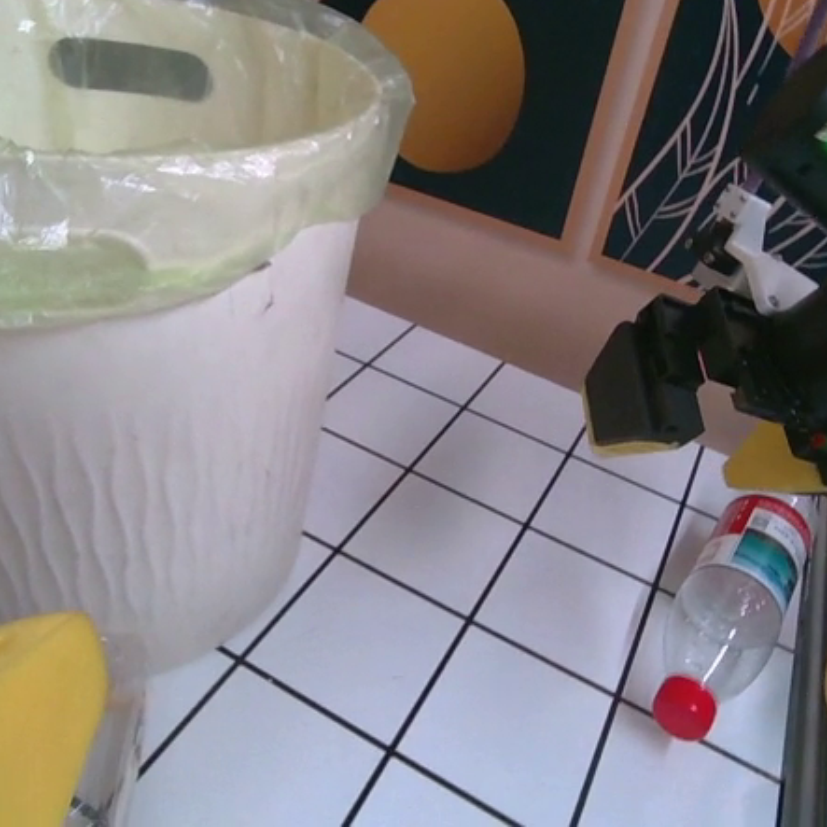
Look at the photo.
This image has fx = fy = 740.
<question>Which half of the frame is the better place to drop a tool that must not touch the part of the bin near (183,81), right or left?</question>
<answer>right</answer>
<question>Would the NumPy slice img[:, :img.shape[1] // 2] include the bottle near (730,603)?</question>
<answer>no</answer>
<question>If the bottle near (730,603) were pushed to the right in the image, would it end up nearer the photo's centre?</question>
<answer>no</answer>
